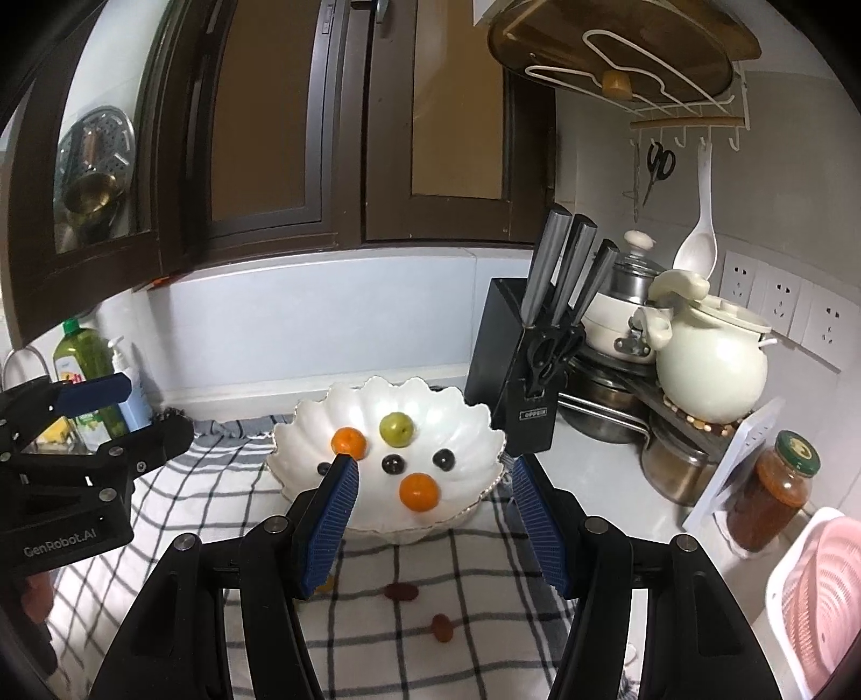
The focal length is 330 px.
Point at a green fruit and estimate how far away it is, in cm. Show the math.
Pixel: (396, 428)
Edges: (379, 430), (415, 430)
Size in the image = 415 - 379 = 36 px
Physical size ~ 5.0 cm
Depth = focal length * physical size / size in the image = 330 * 5.0 / 36 = 45.8 cm
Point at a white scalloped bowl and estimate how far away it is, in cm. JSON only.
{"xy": [468, 430], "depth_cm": 44.6}
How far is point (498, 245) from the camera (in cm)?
57.8
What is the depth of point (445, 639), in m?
0.219
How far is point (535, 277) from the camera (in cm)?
31.3
